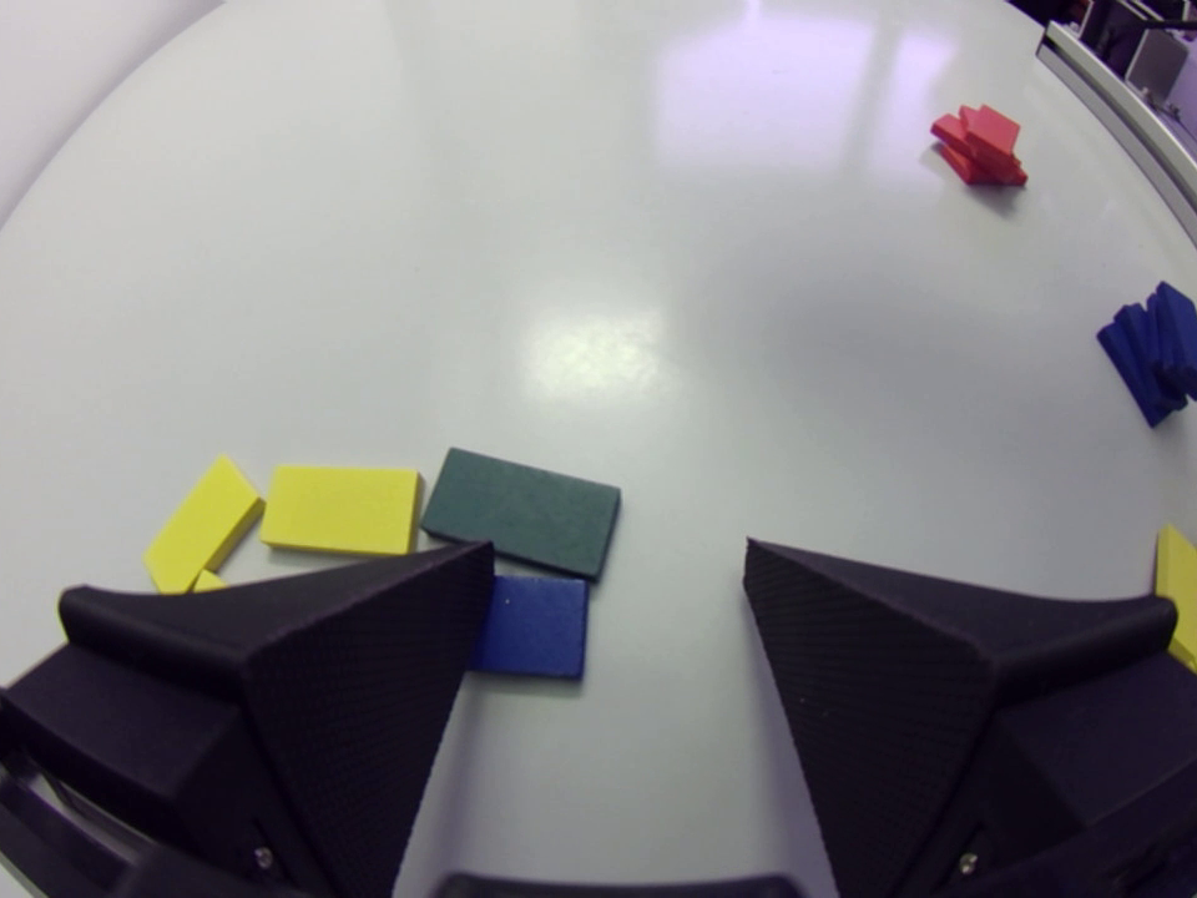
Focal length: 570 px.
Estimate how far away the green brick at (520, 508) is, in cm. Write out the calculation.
True size: about 2.1 cm
Edge pixels: (509, 556), (531, 468)
Apparent size = sqrt((531 - 509)^2 + (556 - 468)^2) = 91 px
Depth = focal length * true size / apparent size = 570 * 2.1 / 91 = 13.2 cm
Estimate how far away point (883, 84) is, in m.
0.234
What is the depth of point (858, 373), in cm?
14.6
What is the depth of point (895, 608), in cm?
6.2
